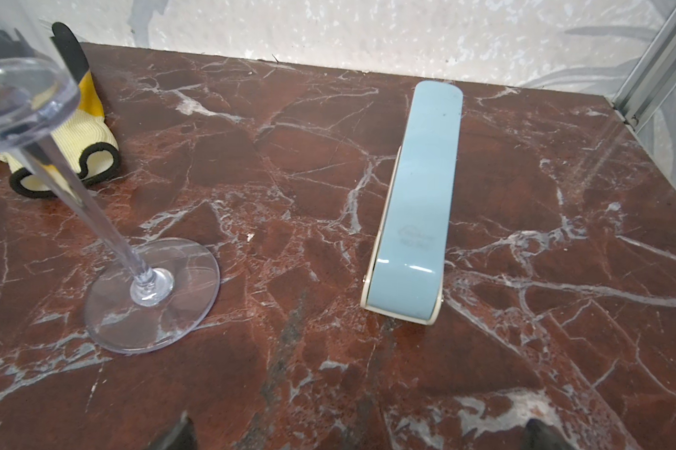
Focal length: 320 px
tcp to the black-and-yellow glove at x=94, y=124 along the approach axis, how far
8.3 inches
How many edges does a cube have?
A cube has twelve edges.
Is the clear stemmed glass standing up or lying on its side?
Standing upright
Compute the up-down displacement of the blue stapler at x=419, y=198 from the gripper's pointing axis in the tool frame.
1.3 inches up
In the direction the gripper is pointing, how far off is the blue stapler at x=419, y=198?
4.0 inches
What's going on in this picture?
A clear stemmed glass, a light blue stapler-like object and part of a yellow and black glove are sitting on a reddish-brown marbled surface against a pale patterned wall.
To line the hand up with the black-and-yellow glove at x=94, y=124, how far left or right, and how far up or down?
8.0 inches left / 2.2 inches up
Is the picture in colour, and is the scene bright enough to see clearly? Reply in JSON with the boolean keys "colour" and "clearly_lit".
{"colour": true, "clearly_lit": true}
